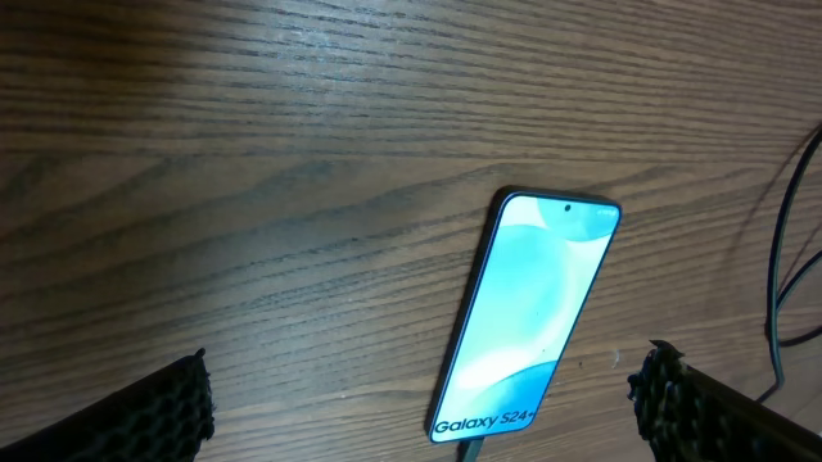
- Is the fingertip distance to the phone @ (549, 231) shorter than 9 centimetres? True or false?
= false
